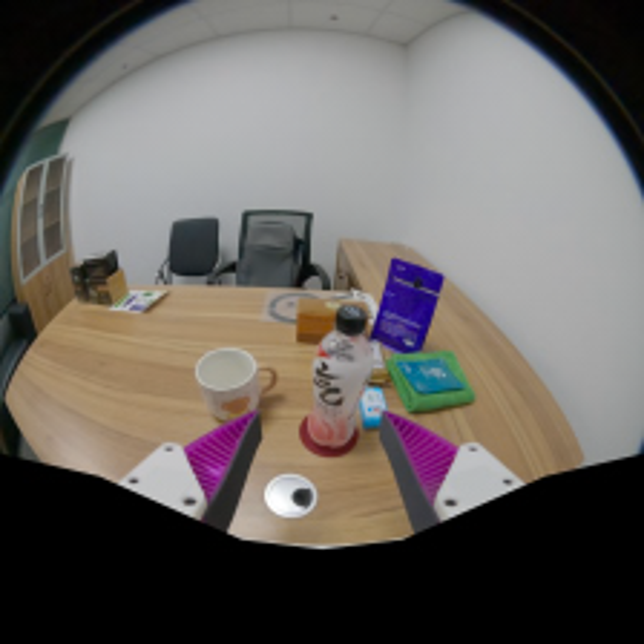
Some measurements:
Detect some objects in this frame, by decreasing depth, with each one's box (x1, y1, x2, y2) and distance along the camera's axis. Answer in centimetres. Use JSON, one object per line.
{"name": "black office chair", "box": [155, 218, 218, 285], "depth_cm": 145.4}
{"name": "black office chair", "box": [216, 210, 331, 290], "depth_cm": 127.0}
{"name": "wooden cabinet", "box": [334, 242, 359, 290], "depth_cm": 124.1}
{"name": "white booklet", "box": [109, 290, 167, 313], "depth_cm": 64.3}
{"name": "brown wooden box", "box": [296, 299, 368, 345], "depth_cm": 52.2}
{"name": "purple pouch", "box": [371, 259, 443, 354], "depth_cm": 50.9}
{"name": "teal packet", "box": [397, 359, 463, 394], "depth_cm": 44.3}
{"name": "green cloth", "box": [385, 351, 474, 414], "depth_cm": 41.8}
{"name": "blue white box", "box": [359, 388, 388, 428], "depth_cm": 39.1}
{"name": "white mug", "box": [196, 348, 276, 420], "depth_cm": 38.2}
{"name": "dark red coaster", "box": [299, 417, 359, 457], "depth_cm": 33.2}
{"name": "white round lid", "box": [264, 474, 316, 518], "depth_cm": 26.4}
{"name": "plastic bottle", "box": [308, 305, 374, 448], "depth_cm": 24.6}

